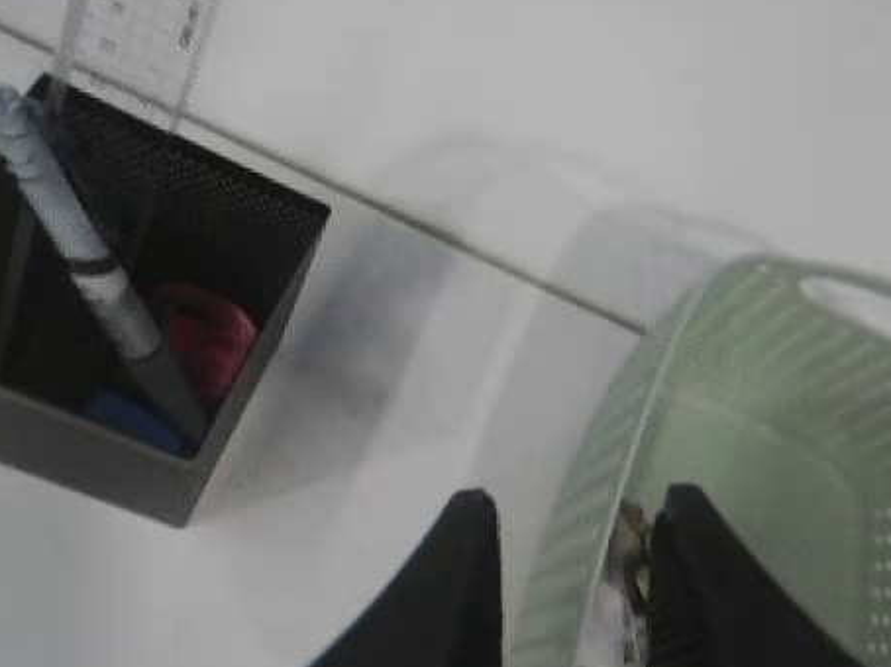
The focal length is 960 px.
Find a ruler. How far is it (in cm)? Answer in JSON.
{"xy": [138, 28], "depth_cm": 21.4}
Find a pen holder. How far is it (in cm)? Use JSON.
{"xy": [2, 401], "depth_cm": 20.7}
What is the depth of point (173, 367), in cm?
27.0
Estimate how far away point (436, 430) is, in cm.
34.0
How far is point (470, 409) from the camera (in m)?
0.347
